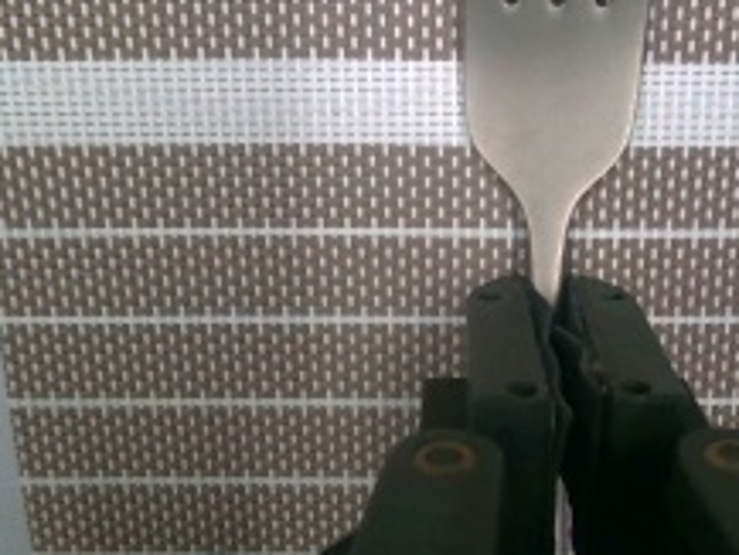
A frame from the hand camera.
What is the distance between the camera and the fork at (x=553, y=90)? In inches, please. 3.8 inches, roughly.
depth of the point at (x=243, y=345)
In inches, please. 4.5 inches from the camera.
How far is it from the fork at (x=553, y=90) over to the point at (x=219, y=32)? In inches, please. Roughly 1.8 inches.
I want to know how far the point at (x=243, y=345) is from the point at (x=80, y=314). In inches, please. Estimated: 0.9 inches.
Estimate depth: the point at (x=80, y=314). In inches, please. Estimated at 4.6 inches.
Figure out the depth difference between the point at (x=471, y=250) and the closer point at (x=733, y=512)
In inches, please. The point at (x=471, y=250) is farther by 1.9 inches.
